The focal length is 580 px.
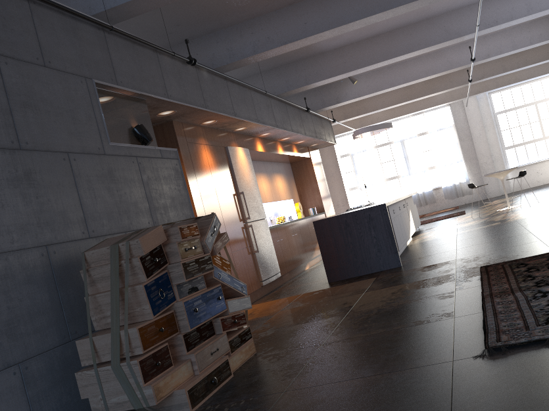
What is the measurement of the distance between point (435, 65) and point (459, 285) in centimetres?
857

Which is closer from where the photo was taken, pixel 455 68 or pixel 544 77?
pixel 455 68

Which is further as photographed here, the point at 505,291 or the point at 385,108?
the point at 385,108

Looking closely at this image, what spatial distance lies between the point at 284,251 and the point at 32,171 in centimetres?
673

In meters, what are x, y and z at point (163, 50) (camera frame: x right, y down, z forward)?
(-1.23, -1.72, 6.61)

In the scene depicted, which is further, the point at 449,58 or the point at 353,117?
the point at 353,117

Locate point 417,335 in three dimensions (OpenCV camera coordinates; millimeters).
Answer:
(1066, 971, 4271)

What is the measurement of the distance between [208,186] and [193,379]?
445cm

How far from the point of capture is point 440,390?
9.85 ft

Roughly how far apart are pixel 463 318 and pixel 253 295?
4908mm

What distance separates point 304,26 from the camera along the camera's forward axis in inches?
319

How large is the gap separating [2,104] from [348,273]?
5626 millimetres

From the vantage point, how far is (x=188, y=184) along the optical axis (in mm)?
7712

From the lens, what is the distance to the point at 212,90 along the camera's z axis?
795cm

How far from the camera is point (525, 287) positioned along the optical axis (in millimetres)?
4742

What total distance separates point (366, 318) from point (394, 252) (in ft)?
10.5

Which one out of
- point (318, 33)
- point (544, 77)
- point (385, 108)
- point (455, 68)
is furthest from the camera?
point (544, 77)

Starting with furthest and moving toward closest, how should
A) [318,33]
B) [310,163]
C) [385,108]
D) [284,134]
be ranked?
[385,108]
[310,163]
[284,134]
[318,33]

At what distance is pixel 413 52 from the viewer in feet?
34.5

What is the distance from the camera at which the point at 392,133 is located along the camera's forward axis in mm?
21801

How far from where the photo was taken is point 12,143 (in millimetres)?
4195

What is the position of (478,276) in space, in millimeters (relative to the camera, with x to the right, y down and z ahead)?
(2135, 748, 5947)

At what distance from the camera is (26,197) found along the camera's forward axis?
4.18m
